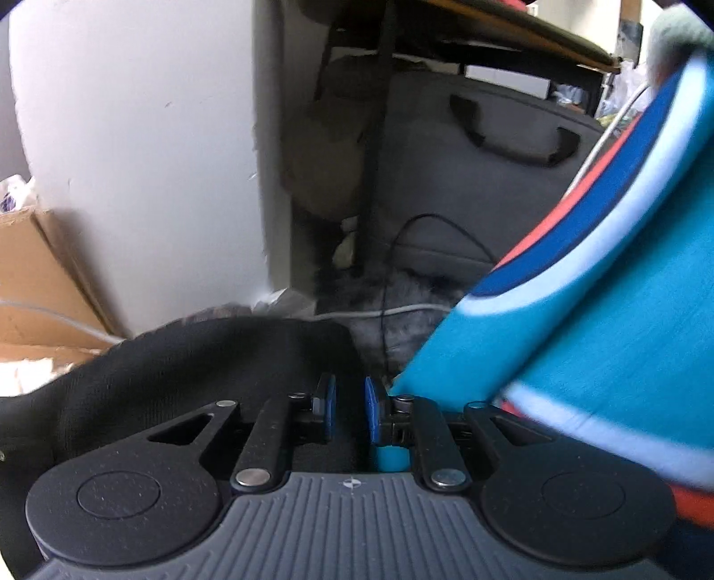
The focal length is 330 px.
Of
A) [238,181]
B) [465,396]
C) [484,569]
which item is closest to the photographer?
[484,569]

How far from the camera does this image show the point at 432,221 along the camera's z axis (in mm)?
431

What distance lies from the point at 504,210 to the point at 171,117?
388mm

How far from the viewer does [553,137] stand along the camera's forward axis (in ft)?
1.095

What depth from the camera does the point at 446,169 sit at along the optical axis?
15.15 inches

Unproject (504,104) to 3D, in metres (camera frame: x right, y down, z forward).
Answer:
(0.193, -0.254, 0.338)

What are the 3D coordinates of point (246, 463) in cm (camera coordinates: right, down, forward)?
(-2.3, 3.5, 6.3)

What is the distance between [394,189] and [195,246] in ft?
0.862

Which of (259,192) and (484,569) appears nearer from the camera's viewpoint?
(484,569)

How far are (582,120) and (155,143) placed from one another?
49.7 centimetres

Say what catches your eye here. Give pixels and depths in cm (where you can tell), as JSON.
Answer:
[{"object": "teal patterned fabric", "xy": [603, 312]}, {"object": "grey bag", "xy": [490, 187], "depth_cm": 38.0}]

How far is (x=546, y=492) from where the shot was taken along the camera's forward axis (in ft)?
0.164

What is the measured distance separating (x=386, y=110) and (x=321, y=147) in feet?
0.529

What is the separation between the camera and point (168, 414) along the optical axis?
192 millimetres

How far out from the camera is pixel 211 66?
17.7cm

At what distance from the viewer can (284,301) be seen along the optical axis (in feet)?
1.095

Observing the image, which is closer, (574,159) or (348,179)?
(574,159)

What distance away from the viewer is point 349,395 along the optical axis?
0.860 feet
